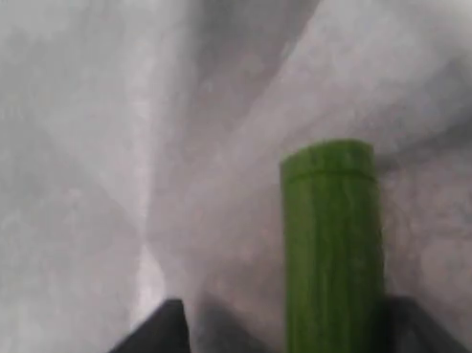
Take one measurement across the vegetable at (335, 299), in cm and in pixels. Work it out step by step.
Actual size ~ 2.3 cm
Edges: (286, 299), (382, 299)
Size in pixels = 382 - 286 = 96 px
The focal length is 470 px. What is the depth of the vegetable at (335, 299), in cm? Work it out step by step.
Depth = focal length * actual size / size in pixels = 470 * 2.3 / 96 = 11.3 cm
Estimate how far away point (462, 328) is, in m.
0.119
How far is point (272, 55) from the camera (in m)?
0.137
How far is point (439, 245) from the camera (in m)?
0.123
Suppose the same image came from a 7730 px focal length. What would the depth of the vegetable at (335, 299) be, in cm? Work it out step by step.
Depth = focal length * actual size / size in pixels = 7730 * 2.3 / 96 = 185.2 cm
